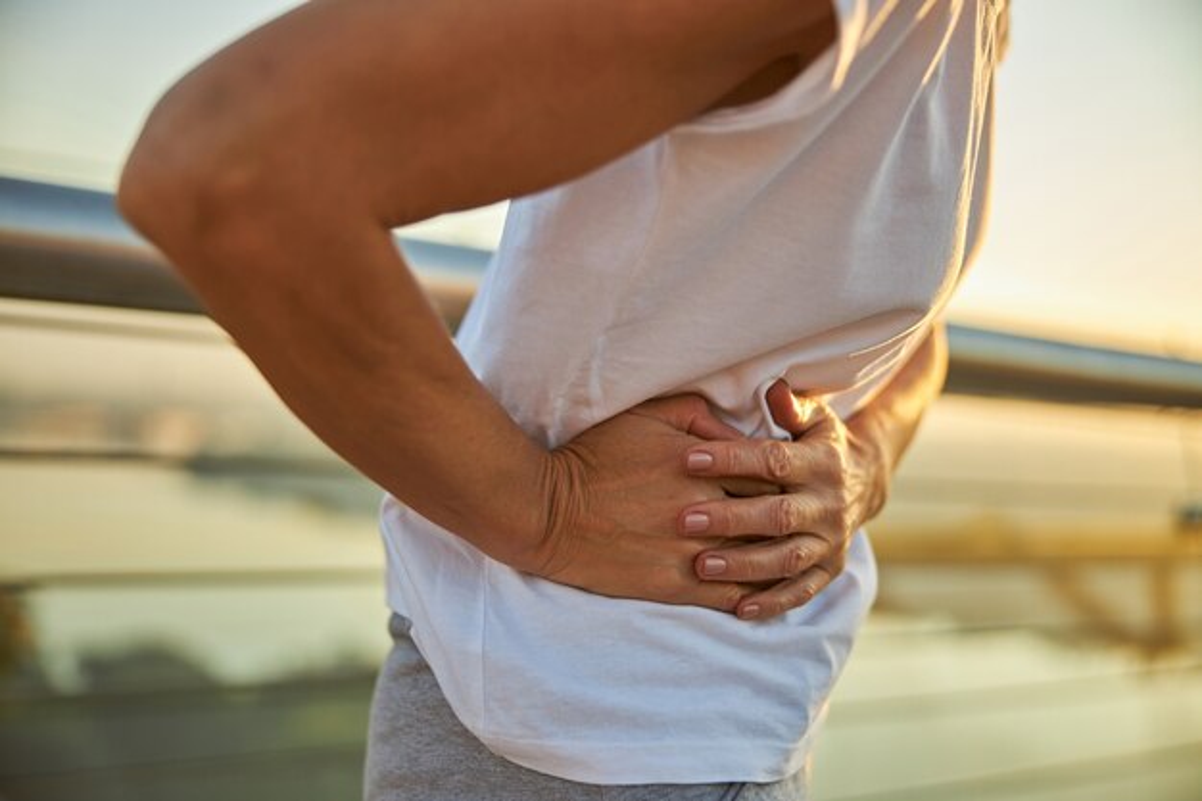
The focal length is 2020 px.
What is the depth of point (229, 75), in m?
0.983
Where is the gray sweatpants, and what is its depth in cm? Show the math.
Position in the image: (473, 769)
Edges: (373, 727), (803, 800)
Size in pixels = √((803 − 373)² + (800 − 727)²) = 436 px
Physical size ≈ 26.0 cm
Distance = focal length × physical size ÷ size in pixels = 2020 × 26.0 ÷ 436 = 120.5 cm
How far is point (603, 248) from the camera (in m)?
1.102
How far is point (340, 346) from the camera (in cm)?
102.6
